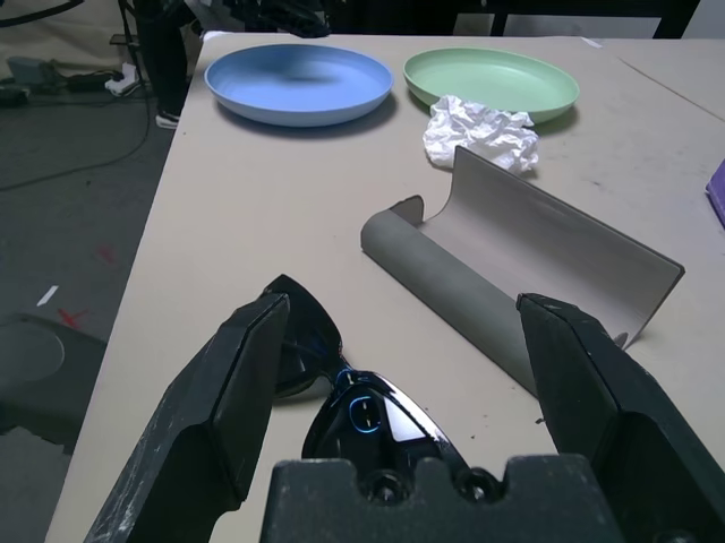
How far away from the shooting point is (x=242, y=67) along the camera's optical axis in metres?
0.489

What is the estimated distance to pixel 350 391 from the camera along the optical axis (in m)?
0.192

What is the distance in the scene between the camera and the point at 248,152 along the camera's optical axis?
1.241ft

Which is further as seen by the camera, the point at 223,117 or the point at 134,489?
the point at 223,117

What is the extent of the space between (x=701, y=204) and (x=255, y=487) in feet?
1.306

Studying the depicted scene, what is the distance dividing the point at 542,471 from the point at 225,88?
0.477m

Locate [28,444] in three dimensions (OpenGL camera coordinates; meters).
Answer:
(-0.713, -0.375, -0.953)

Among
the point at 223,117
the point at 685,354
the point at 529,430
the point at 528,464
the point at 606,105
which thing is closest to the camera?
the point at 528,464

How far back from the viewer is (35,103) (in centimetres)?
208.4

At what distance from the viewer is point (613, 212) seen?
0.347 m

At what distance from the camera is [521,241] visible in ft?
0.947

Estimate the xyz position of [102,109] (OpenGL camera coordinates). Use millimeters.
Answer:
(-1207, 769, -2081)

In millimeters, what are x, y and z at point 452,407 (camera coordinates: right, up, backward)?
(45, -65, -211)

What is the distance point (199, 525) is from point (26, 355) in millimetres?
366

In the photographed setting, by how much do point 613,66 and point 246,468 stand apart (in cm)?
72.9

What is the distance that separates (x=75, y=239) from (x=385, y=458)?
1523 millimetres

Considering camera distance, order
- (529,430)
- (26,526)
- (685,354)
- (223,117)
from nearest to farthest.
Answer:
(529,430) < (685,354) < (223,117) < (26,526)

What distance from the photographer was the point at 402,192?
347 mm

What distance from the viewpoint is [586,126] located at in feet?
1.519

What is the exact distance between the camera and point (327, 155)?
0.383 m

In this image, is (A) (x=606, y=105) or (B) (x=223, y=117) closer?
(B) (x=223, y=117)

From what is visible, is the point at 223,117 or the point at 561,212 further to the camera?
the point at 223,117

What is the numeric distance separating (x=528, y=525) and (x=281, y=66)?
544mm
